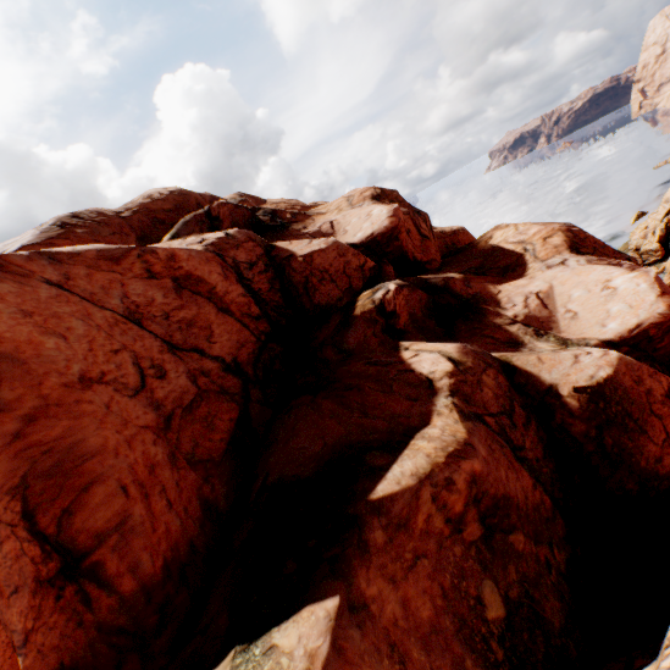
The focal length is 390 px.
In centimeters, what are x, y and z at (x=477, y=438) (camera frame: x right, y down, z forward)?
(429, 305, 1159)

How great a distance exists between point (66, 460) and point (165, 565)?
11.9ft

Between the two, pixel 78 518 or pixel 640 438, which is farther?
pixel 640 438

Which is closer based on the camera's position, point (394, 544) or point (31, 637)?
point (394, 544)

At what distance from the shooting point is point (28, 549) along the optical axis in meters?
9.91

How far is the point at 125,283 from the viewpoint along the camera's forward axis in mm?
17008

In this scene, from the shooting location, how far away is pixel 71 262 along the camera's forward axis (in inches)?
625

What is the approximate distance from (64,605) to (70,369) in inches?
241

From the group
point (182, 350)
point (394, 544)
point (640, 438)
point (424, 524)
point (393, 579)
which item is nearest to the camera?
point (393, 579)

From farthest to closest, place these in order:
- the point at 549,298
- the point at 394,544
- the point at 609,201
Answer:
the point at 609,201
the point at 549,298
the point at 394,544

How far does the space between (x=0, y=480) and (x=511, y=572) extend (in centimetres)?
1280

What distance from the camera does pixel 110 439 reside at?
11.6 metres

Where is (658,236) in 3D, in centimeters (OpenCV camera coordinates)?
(3684, -1132, 4182)

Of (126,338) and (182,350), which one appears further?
(182,350)

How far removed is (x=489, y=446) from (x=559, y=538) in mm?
4302

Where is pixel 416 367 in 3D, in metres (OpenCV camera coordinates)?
(3.31, 1.27, 15.51)

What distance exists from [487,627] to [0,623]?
12.6m

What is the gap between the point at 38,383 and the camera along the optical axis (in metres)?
11.3

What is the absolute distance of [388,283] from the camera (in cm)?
2030

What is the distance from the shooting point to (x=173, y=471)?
1279 centimetres

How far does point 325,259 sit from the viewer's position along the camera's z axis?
2297 centimetres

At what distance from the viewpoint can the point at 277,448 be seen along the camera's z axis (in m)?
14.5

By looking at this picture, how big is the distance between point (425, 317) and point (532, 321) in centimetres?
542
